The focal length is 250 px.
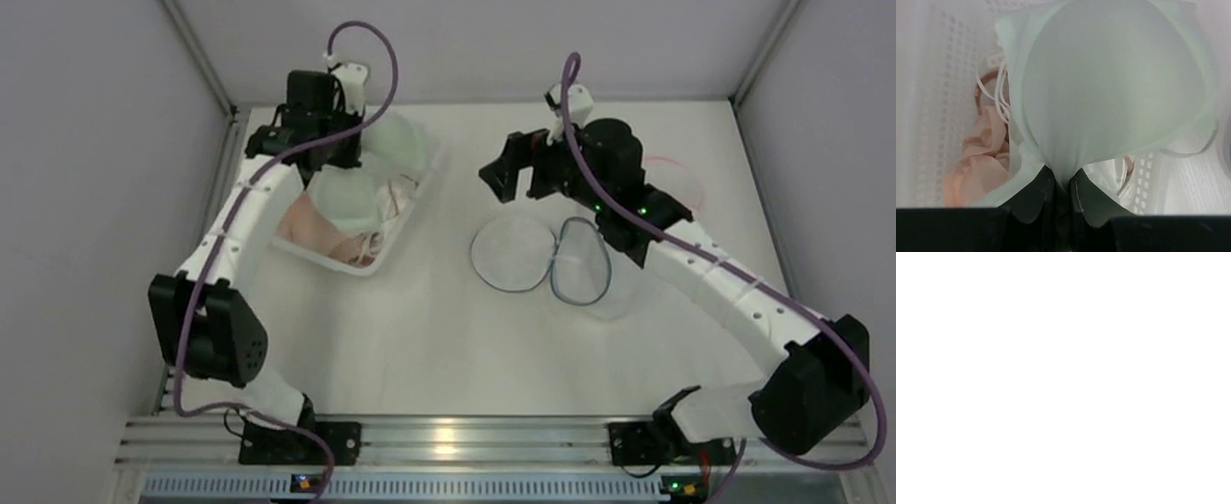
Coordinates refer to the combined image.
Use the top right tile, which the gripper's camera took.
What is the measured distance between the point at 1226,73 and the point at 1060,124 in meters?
0.311

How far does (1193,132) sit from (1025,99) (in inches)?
11.22

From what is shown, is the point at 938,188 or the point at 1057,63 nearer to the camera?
the point at 1057,63

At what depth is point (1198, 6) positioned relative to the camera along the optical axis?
1.085 ft

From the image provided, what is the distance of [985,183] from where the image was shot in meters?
0.265

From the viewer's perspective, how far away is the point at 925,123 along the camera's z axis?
0.262 m

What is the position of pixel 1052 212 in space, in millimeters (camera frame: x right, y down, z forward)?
(-3, 25, 72)

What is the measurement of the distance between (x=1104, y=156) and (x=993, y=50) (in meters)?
0.263

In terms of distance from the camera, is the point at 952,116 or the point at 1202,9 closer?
the point at 952,116

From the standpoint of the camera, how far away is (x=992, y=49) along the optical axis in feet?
1.088

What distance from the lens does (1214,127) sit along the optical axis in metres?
0.329

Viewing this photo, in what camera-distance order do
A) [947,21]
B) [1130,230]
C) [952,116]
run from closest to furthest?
[1130,230] → [947,21] → [952,116]

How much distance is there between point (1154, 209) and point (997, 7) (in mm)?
330

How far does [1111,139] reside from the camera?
0.126 m

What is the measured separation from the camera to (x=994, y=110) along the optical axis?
29.8cm

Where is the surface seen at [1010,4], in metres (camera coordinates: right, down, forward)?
(-0.062, -0.142, 0.293)

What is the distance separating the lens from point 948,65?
0.942ft
